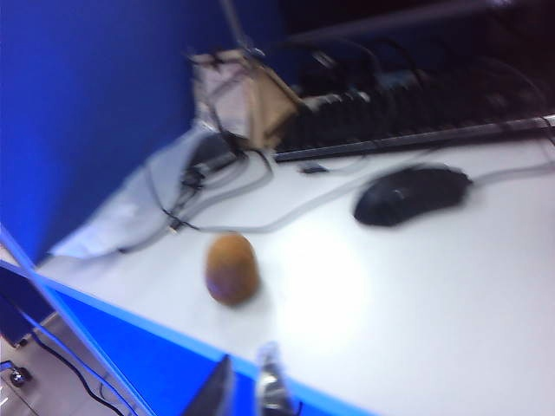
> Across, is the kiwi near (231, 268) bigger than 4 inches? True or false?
False.
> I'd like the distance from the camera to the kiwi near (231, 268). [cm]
34.8 centimeters.
